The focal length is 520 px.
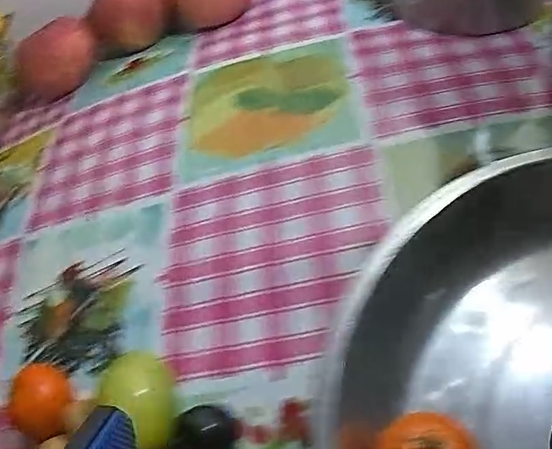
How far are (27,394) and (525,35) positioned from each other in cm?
36.9

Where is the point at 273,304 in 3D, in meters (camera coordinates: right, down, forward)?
(-0.001, 0.038, 0.245)

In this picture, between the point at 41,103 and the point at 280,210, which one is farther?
the point at 41,103

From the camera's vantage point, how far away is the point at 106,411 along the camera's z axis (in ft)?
0.336

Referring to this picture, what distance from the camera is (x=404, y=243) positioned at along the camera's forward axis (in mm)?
205

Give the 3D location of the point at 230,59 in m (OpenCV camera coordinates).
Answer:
(-0.037, -0.126, 0.383)

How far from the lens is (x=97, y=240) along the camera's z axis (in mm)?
313

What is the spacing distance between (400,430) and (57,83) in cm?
40.6

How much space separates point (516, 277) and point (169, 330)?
17.0 centimetres

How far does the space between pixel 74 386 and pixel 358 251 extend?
16.6 centimetres

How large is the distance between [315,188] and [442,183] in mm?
68

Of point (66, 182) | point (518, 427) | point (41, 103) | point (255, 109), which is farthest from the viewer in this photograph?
point (41, 103)

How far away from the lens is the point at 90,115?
400 millimetres

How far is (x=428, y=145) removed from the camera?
0.273 meters

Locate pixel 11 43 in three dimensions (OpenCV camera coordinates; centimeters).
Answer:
(-27.7, -18.9, 46.5)

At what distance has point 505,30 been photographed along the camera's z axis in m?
0.316

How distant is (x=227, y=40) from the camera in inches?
15.87

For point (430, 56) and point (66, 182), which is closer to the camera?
point (430, 56)

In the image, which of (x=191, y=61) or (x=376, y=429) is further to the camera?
(x=191, y=61)

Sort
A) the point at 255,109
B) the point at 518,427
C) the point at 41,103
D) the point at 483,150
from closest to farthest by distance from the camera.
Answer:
the point at 518,427 < the point at 483,150 < the point at 255,109 < the point at 41,103

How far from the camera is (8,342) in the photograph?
0.951ft

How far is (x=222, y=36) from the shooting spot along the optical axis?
0.410m

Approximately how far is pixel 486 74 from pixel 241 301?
0.658ft
